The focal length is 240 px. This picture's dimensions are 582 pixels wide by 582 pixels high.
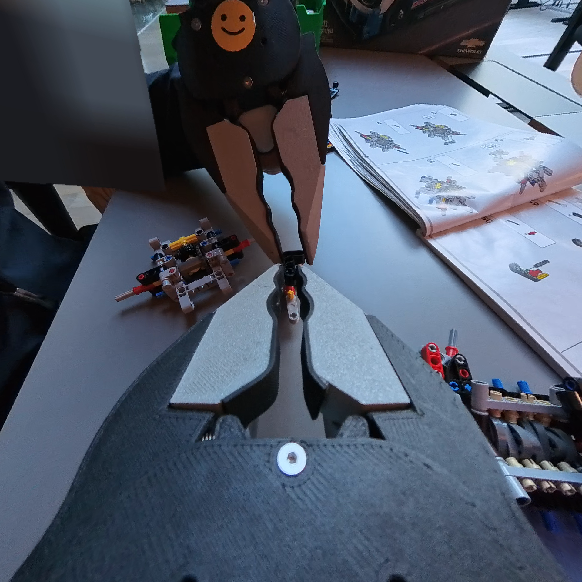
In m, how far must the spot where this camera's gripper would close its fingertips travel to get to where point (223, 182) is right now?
0.072

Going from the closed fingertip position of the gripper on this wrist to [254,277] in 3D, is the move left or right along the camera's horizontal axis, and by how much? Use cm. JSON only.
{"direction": "left", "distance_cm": 3.3}

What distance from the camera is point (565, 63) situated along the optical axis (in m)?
1.978

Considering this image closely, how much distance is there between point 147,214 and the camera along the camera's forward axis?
280 millimetres

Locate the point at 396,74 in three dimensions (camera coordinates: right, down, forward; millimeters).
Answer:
(213, -438, 493)

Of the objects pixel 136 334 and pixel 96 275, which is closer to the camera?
pixel 136 334

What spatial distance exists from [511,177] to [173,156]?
37.2cm

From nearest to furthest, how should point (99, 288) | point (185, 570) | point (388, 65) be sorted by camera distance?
1. point (185, 570)
2. point (99, 288)
3. point (388, 65)

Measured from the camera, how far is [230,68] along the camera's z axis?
14.4 centimetres

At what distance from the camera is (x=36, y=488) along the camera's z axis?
0.141 m

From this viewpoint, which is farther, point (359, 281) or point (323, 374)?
point (359, 281)

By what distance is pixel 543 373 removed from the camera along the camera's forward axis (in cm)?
16.4

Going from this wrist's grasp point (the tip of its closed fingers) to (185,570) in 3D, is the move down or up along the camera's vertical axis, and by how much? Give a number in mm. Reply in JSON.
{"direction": "down", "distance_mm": 56}

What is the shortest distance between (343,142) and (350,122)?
64 mm

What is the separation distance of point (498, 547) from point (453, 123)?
1.536ft

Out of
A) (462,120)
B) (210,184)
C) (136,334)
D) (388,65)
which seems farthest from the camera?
(388,65)

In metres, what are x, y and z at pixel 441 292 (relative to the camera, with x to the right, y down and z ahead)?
(0.125, 0.001, 0.204)

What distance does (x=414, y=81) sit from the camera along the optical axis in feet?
1.532

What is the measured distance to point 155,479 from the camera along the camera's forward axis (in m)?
0.047

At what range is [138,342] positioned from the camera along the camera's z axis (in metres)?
0.191

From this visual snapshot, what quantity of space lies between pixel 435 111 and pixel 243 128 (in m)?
0.390

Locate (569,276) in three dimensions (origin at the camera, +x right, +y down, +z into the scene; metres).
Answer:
(0.229, -0.012, 0.201)

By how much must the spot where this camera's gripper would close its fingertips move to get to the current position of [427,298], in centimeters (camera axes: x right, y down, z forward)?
(11.3, 2.0, 4.9)

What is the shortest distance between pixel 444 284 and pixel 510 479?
0.138 m

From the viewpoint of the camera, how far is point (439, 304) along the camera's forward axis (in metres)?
0.198

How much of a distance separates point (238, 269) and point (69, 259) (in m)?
0.229

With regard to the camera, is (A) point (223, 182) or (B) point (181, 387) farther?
(A) point (223, 182)
